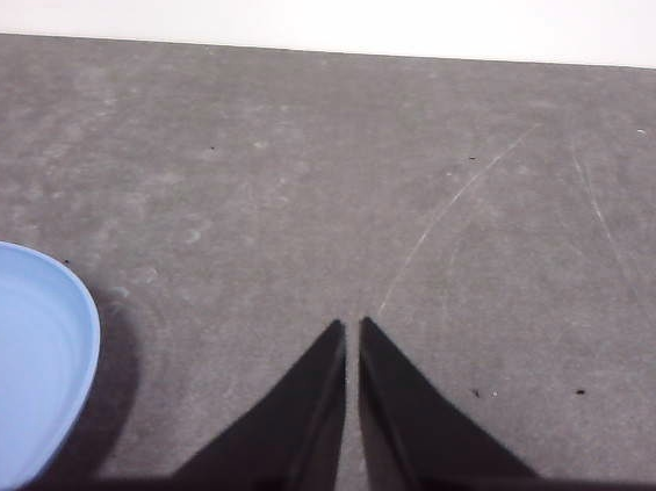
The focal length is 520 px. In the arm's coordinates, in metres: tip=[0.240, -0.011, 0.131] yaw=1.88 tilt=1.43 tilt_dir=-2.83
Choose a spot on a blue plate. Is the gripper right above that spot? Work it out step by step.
Blue plate: pixel (21, 359)
Going straight down, the gripper lands: below the picture
Offset right in the picture ~ -0.155 m
Offset up in the picture ~ 0.088 m
Picture right, in the arm's axes = (cos(yaw), sin(yaw)) = (cos(1.88), sin(1.88)) = (-0.304, 0.953)
Picture up, in the arm's axes = (-sin(yaw), cos(yaw)) = (-0.953, -0.304)
Move = offset right * picture right + offset up * picture up = -0.155 * (-0.304, 0.953) + 0.088 * (-0.953, -0.304) = (-0.037, -0.174) m
Target = tip + move = (0.240, -0.011) + (-0.037, -0.174) = (0.203, -0.185) m
Length of the move = sqrt((-0.037)**2 + (-0.174)**2) = 0.178 m
Lined up (within 0.02 m)? 0.178 >= 0.02, so no
